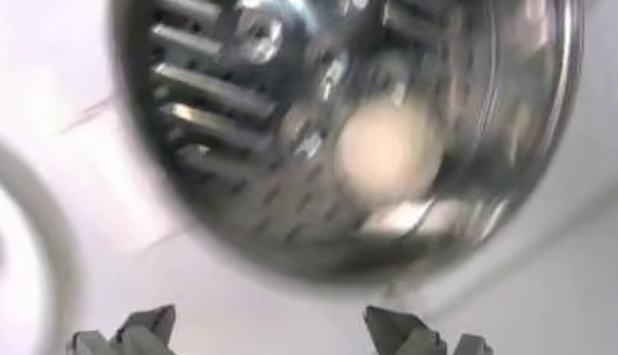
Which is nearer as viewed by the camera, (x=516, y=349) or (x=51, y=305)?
(x=51, y=305)

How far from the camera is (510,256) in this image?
61.8cm

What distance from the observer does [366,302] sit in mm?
560

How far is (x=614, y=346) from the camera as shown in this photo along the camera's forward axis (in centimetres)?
68.8

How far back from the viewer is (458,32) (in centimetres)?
40.1

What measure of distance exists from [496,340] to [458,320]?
65 millimetres

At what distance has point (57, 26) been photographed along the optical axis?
42.9 centimetres

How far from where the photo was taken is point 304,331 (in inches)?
21.06

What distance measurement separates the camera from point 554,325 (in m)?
0.651

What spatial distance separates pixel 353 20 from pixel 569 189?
41.4cm

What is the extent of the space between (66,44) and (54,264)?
0.201 m

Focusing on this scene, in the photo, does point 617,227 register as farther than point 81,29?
Yes

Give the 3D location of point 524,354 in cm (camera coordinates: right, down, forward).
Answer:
(26.0, 21.7, 63.5)

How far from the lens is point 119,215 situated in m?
0.459

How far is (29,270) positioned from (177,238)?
0.138 m

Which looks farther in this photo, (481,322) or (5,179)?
(481,322)

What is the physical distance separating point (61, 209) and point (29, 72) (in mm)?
127

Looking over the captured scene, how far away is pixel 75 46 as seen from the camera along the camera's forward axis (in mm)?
436

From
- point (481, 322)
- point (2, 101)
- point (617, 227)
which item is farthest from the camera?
point (617, 227)

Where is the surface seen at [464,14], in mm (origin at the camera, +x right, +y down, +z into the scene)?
(116, -124, 401)

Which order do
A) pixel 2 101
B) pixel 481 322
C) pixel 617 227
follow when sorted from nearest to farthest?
pixel 2 101 → pixel 481 322 → pixel 617 227

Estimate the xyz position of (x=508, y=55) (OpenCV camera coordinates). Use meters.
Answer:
(0.146, -0.090, 0.393)

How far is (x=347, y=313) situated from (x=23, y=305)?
32.9cm
